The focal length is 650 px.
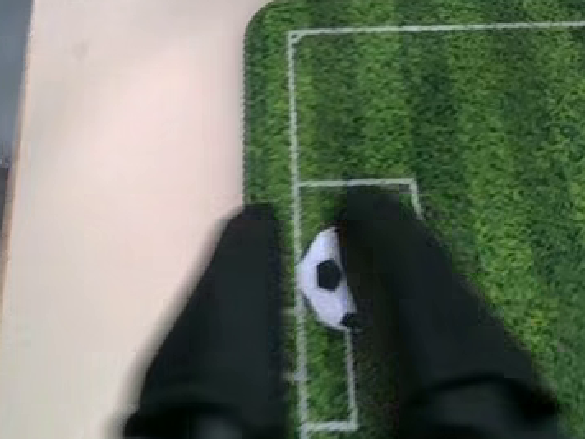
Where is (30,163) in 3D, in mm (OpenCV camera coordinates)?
(-67, -14, 165)

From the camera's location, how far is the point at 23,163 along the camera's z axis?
0.540 feet

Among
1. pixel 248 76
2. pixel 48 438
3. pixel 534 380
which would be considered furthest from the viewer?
pixel 248 76

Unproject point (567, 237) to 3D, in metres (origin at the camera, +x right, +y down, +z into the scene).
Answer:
(0.067, 0.004, 0.158)

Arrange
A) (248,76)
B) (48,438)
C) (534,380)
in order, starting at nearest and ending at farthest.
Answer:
1. (534,380)
2. (48,438)
3. (248,76)

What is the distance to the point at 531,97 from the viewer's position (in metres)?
0.17

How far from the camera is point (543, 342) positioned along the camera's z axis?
0.15m

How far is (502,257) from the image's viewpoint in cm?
15.7

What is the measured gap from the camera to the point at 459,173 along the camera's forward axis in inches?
6.54

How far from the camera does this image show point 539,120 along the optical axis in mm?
171

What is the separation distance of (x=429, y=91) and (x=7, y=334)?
0.12 metres

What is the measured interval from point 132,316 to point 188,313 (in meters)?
0.08

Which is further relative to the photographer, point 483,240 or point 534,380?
point 483,240

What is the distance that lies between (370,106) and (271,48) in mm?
32

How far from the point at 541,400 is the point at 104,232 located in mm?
117

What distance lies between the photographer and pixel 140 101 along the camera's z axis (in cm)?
17.2

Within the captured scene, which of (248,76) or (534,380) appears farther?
(248,76)

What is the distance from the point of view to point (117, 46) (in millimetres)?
179

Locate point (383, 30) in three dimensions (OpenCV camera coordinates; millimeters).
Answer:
(26, -54, 181)

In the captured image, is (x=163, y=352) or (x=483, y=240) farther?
(x=483, y=240)

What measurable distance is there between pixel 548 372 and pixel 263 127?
8.9 centimetres

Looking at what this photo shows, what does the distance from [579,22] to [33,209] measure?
157mm

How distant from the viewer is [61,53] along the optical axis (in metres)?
0.18
